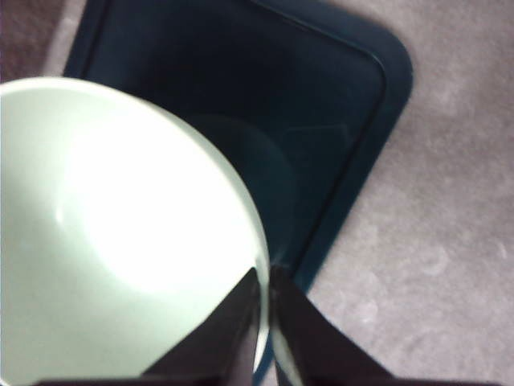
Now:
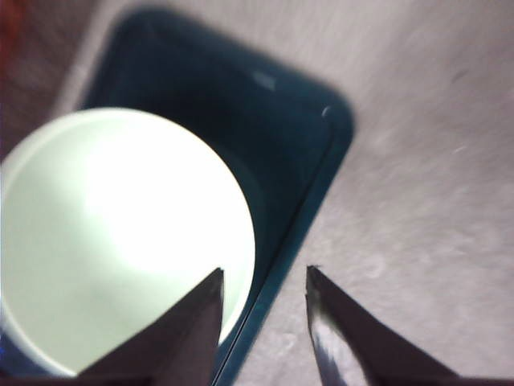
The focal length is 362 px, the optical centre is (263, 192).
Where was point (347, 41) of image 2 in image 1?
out of view
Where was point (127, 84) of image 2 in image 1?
[123, 35]
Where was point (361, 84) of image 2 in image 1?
[422, 18]
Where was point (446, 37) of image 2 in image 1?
out of view
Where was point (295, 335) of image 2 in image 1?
hidden
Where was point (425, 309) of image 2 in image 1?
[499, 314]
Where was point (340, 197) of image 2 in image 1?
[390, 172]
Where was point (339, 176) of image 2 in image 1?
[389, 145]
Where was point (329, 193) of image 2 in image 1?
[376, 167]
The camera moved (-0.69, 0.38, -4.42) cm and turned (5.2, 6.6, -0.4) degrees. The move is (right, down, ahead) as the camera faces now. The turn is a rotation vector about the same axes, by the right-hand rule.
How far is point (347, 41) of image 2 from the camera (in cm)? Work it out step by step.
Match in image 1: out of view, so can't triangulate
Depth by eye ≈ 22.1 cm
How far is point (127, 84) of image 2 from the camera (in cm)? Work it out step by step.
Match in image 1: (123, 35)
Lens distortion: small
With the camera's turn undone = (123, 35) rotated by (-5.2, -6.6, 0.4) degrees = (80, 65)
Disparity in x = 80 - 127 = -47 px
Pixels from centre = 80 - 263 = -183 px
Depth = (focal length × move right - pixels from centre × move ahead) / disparity = (362 × (-0.69) - (-183) × (-4.42)) / (-47) = (-249.78 - 808.86) / (-47) = -1058.64 / (-47) = 22.5 cm
